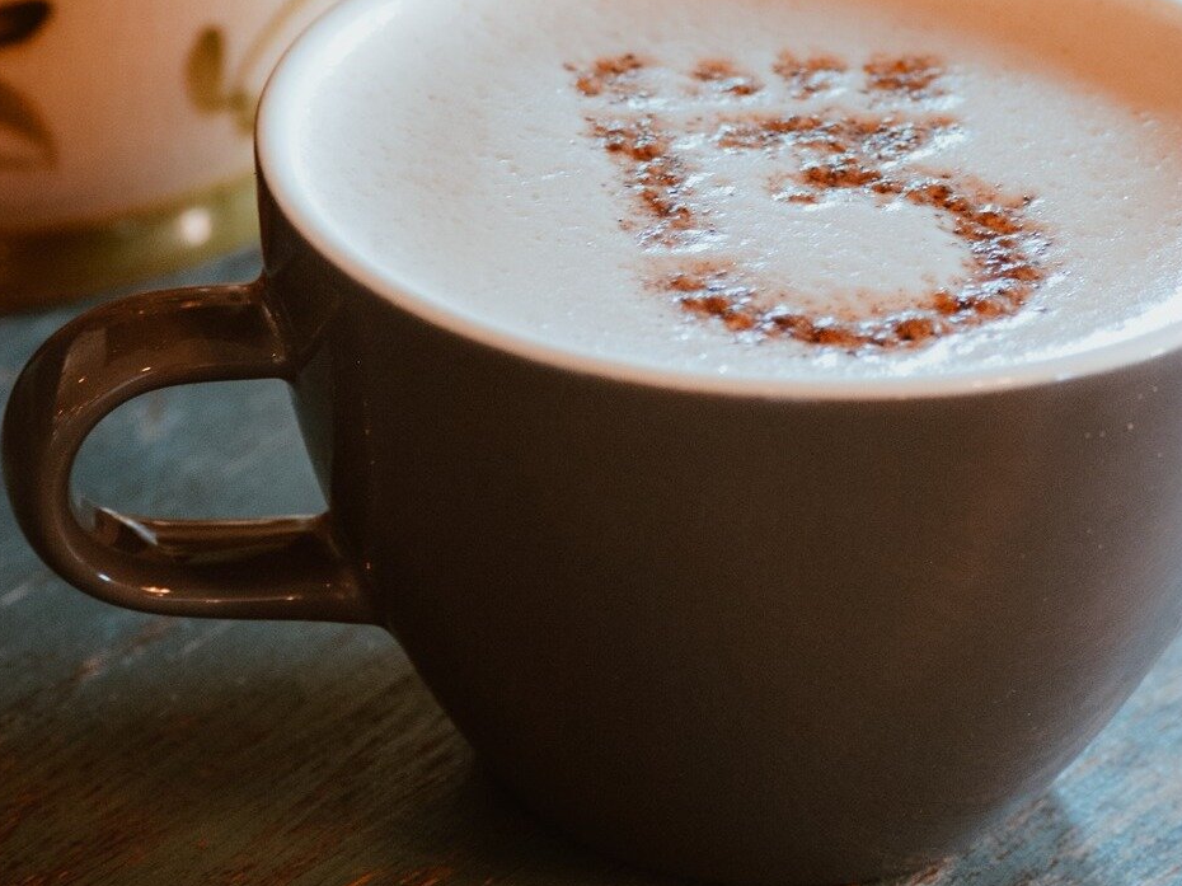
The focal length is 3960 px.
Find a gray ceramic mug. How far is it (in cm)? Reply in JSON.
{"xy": [708, 507], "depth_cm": 35.0}
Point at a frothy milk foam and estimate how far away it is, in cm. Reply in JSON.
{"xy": [794, 149], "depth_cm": 39.5}
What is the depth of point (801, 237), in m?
0.380
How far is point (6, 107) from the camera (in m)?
0.456
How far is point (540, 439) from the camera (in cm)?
35.2
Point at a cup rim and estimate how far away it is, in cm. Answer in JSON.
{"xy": [800, 389], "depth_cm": 34.3}
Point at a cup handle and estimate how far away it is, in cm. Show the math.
Position in the image: (164, 544)
Endpoints: (69, 324), (264, 614)
Size in pixels = √((264 - 69)² + (614 - 324)²) = 349 px
Real size ≈ 3.3 cm
Depth = focal length · real size / size in pixels = 3960 · 3.3 / 349 = 37.4 cm
